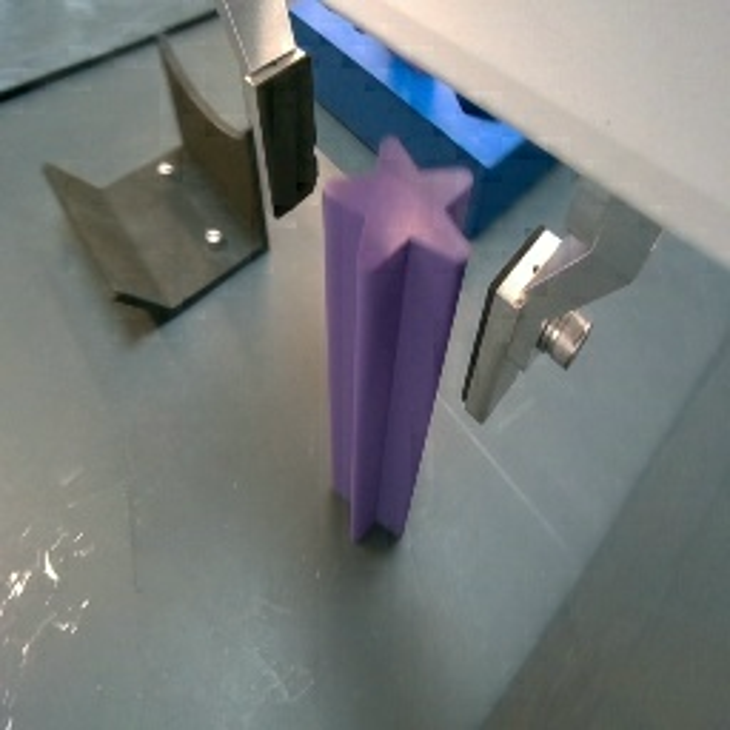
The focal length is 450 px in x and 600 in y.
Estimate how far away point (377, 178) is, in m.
0.128
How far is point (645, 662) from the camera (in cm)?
17.6
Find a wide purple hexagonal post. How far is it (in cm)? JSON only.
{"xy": [397, 246], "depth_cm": 11.6}
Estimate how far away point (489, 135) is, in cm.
31.1
